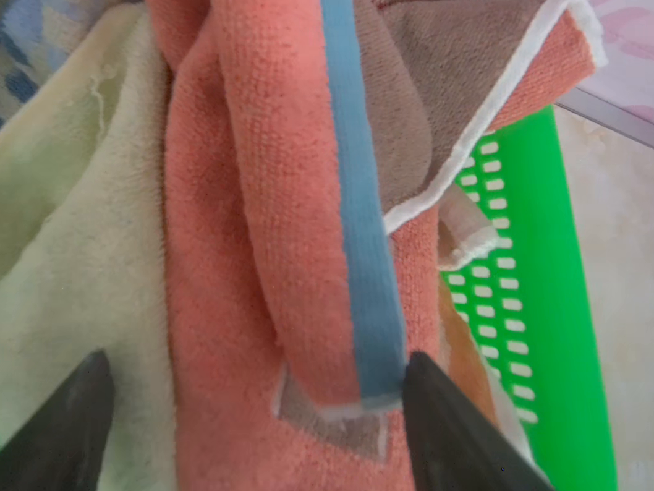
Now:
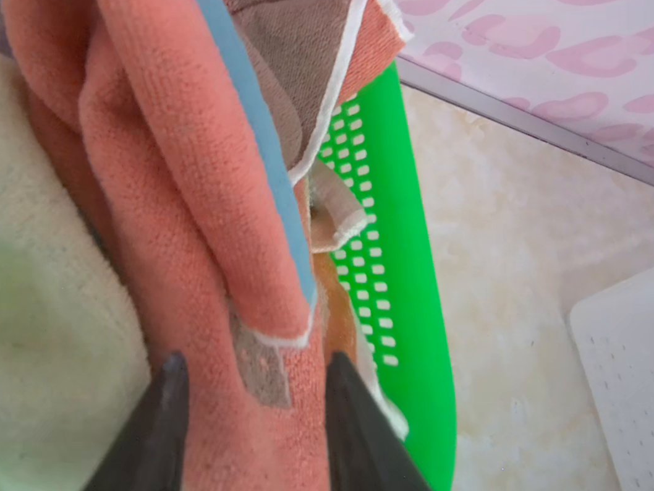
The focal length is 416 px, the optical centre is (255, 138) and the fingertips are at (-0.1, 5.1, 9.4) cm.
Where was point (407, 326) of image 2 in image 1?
[549, 374]
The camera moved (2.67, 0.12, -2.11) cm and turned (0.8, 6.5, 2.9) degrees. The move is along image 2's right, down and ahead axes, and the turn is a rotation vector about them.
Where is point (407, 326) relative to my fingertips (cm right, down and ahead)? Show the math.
Same point in image 1: (549, 374)
Lens distortion: small
Without the rotation = (549, 374) rotated by (-0.8, -6.5, -2.9) degrees = (496, 352)
Parallax in x = 496 − 407 = 89 px
Pixels from centre = 496 − 255 = 241 px
Depth = (focal length × move right − pixels from centre × move ahead) ÷ parallax = (416 × 2.67 − 241 × (-2.11)) ÷ 89 = (1110.72 − (-508.51)) ÷ 89 = 1619.23 ÷ 89 = 18.2 cm
Right of the camera ≈ 6.7 cm
Down from the camera ≈ 7.7 cm
Offset = (right, down, depth) − fingertips = (6.7, 7.7, 18.2) − (-0.1, 5.1, 9.4) = (6.8, 2.6, 8.8) cm
Would closing now pinch that exact spot? no
